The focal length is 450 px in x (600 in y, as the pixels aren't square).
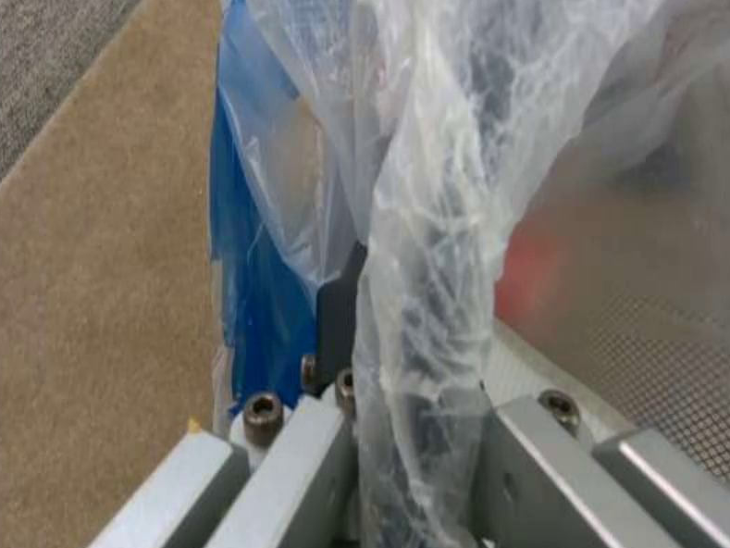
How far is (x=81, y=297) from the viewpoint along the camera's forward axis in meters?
0.424

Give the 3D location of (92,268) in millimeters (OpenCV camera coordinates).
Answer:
(-275, -4, 435)

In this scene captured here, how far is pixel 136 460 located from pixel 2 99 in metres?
0.330

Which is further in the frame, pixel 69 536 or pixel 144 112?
pixel 144 112

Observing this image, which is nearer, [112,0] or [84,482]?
[84,482]

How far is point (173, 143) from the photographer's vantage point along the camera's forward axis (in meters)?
0.502

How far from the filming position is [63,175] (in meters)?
0.451

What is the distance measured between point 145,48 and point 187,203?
0.541 ft

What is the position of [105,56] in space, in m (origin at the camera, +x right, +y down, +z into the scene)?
(-0.304, -0.191, 0.506)

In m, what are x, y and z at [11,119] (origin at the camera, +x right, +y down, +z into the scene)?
(-0.379, -0.124, 0.453)

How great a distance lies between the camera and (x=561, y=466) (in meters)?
0.079

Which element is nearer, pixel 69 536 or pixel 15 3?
pixel 69 536

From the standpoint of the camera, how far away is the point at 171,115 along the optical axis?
51.2 cm

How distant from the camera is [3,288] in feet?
1.324

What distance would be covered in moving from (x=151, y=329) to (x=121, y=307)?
0.033 m

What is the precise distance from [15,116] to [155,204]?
0.543 feet

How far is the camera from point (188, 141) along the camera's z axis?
1.671 ft

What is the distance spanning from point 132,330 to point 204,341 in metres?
0.069

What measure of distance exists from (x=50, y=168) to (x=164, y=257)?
0.139 metres

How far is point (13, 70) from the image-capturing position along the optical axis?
0.468 metres

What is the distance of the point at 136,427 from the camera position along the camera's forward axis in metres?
0.409
